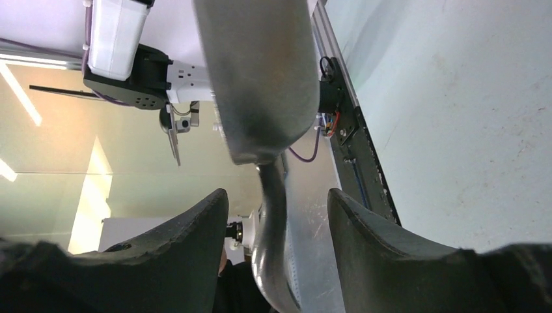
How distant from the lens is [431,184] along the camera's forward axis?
14.10 inches

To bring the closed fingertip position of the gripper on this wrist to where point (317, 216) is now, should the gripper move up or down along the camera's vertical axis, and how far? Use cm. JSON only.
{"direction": "down", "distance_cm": 12.9}

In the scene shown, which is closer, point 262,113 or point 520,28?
point 262,113

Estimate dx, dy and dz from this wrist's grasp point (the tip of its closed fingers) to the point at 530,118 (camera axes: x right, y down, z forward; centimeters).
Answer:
(23.1, -5.3, 10.4)

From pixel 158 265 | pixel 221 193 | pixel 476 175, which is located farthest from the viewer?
pixel 476 175

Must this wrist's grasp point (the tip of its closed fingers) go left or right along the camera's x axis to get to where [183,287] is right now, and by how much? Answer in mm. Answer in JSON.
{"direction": "left", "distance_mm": 26}

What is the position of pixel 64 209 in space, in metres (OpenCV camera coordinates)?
(-1.548, 0.380, 2.000)

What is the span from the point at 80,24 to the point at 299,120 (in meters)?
0.866

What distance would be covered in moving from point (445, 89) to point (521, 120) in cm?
9.9

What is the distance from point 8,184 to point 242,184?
4.676ft

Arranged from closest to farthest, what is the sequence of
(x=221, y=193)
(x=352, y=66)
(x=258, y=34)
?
(x=258, y=34)
(x=221, y=193)
(x=352, y=66)

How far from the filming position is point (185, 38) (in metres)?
0.769

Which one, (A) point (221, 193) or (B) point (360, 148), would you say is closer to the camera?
(A) point (221, 193)

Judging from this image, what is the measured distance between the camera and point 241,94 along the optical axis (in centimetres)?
9.4

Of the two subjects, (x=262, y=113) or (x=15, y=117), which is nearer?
(x=262, y=113)

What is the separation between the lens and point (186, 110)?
989 mm

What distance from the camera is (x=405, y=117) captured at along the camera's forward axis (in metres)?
0.408

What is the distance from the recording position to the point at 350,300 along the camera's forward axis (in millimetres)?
101

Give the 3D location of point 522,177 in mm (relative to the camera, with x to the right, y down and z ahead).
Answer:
(227, 19, 257)

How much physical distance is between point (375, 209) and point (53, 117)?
5.043 ft

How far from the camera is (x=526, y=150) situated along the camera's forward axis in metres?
0.256

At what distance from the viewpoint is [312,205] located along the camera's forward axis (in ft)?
2.360

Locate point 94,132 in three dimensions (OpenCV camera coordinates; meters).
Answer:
(-0.946, -0.124, 1.425)

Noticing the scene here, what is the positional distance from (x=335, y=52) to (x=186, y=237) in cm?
61.7

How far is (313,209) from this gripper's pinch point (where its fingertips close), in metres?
0.581

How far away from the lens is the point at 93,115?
1320 millimetres
